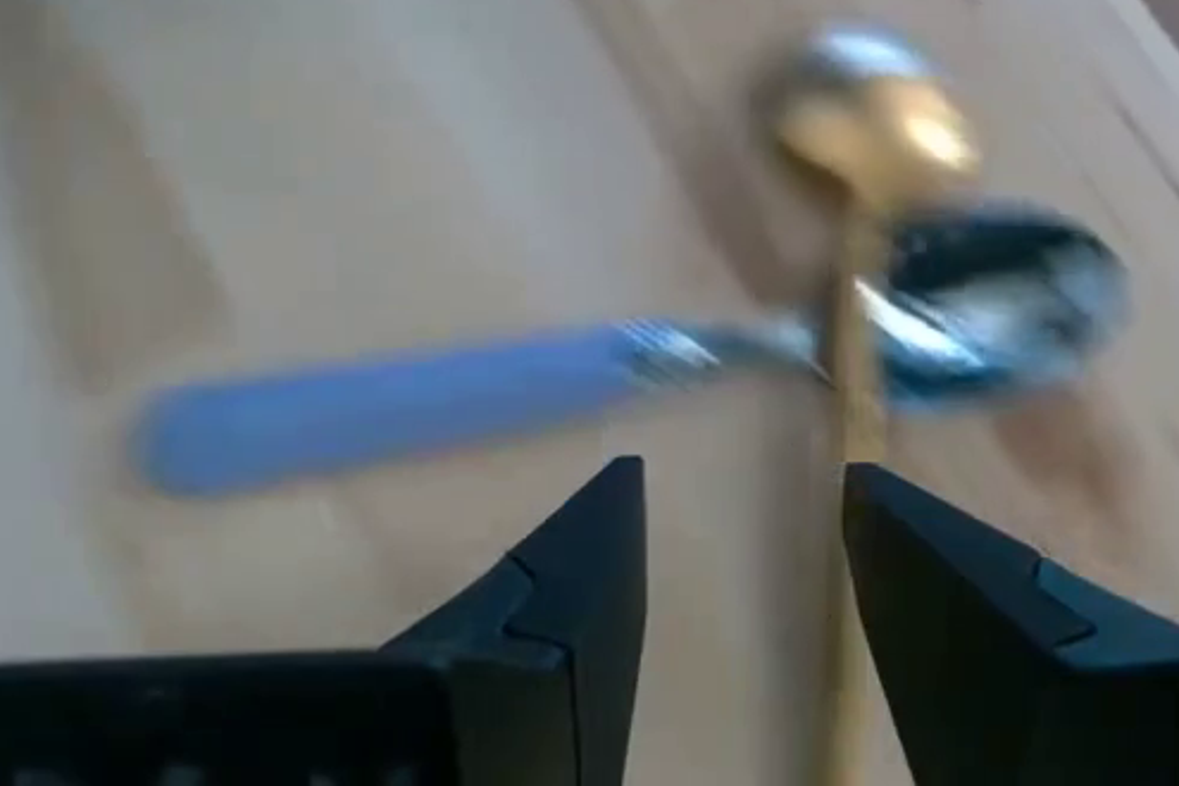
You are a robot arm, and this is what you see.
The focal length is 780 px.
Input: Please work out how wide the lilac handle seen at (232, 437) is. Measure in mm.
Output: I'd put it at 18 mm.
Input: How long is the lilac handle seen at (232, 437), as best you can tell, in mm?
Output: Approximately 89 mm.
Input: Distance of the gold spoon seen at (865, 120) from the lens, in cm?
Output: It's about 13.8 cm away.
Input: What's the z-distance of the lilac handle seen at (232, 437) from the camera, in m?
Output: Looks like 0.135 m.
